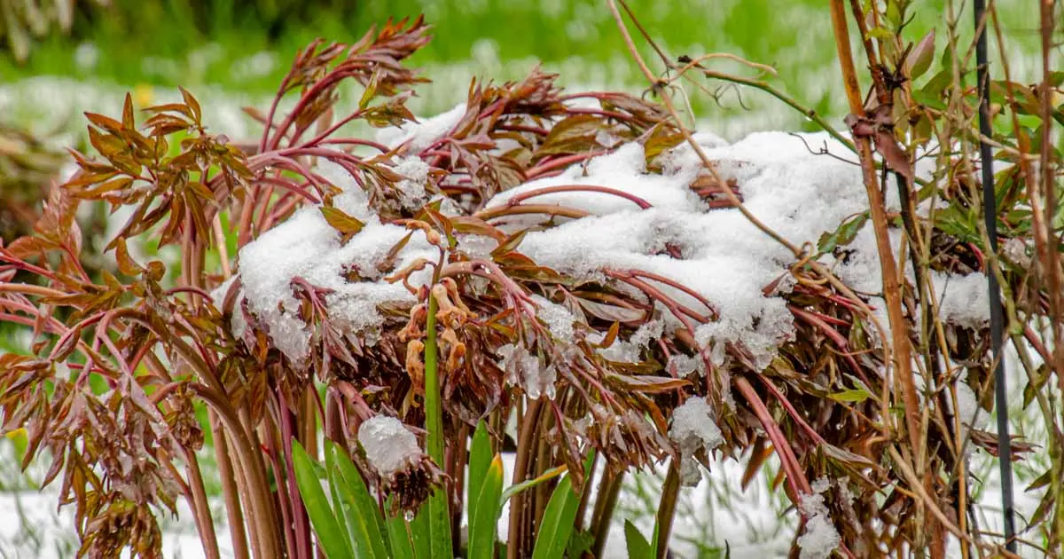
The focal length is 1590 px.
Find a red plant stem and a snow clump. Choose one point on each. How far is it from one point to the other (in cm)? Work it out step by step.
Red plant stem: at (777, 440), depth ≈ 93.3 cm
Snow clump: at (693, 436), depth ≈ 95.2 cm
Offset across the image ≈ 4.7 cm
Depth offset = 95.2 - 93.3 = 1.9 cm
Distance = √(offset across the image² + depth offset²) = √(4.7² + 1.9²) = 5.1 cm
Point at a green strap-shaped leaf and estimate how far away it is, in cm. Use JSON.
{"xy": [478, 467], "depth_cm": 101.6}
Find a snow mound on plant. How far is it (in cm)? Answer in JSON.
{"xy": [607, 238], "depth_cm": 101.4}
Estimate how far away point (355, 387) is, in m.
0.96
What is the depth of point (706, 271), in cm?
100.5
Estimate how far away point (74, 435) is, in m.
0.89
